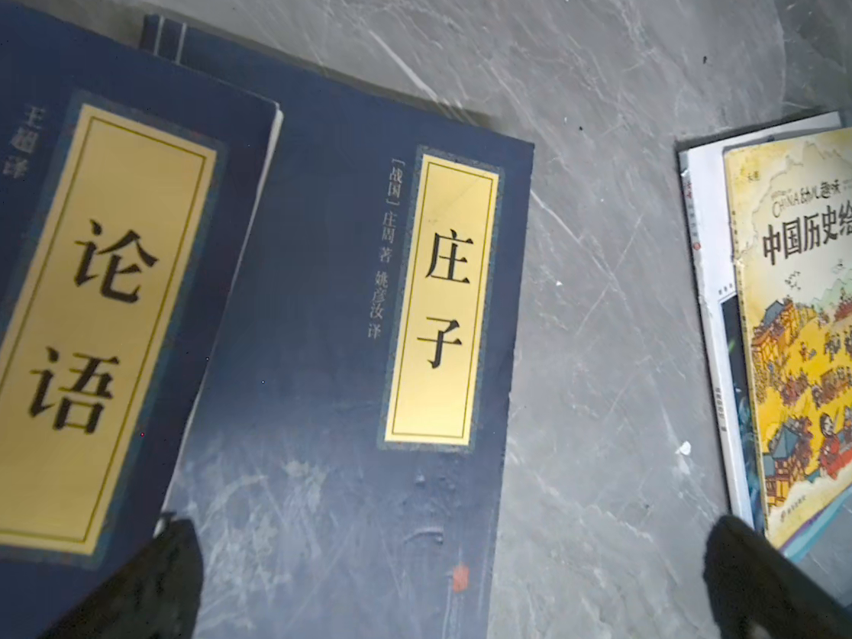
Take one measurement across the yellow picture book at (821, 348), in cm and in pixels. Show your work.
Actual size ~ 23.2 cm
Edge pixels: (801, 137), (836, 499)
Size in pixels = sqrt((836 - 801)**2 + (499 - 137)**2) = 364 px
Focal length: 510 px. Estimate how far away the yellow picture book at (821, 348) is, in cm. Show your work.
Depth = focal length * actual size / size in pixels = 510 * 23.2 / 364 = 32.5 cm
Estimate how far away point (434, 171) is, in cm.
18.0
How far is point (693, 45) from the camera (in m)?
0.291
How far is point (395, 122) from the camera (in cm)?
17.4
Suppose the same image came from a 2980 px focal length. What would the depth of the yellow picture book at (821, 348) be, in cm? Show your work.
Depth = focal length * actual size / size in pixels = 2980 * 23.2 / 364 = 189.9 cm
